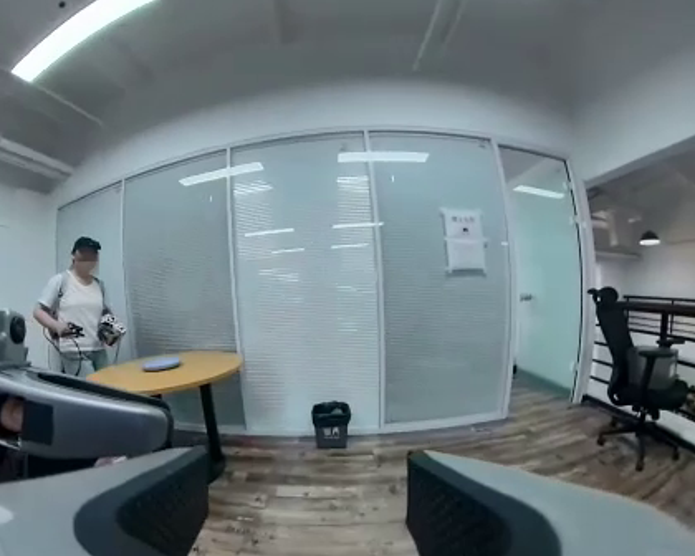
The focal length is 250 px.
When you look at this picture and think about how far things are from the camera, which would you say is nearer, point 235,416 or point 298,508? point 298,508
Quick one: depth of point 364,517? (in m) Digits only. 0.88
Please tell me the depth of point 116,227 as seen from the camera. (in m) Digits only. 1.73
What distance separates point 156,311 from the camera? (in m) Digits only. 1.70
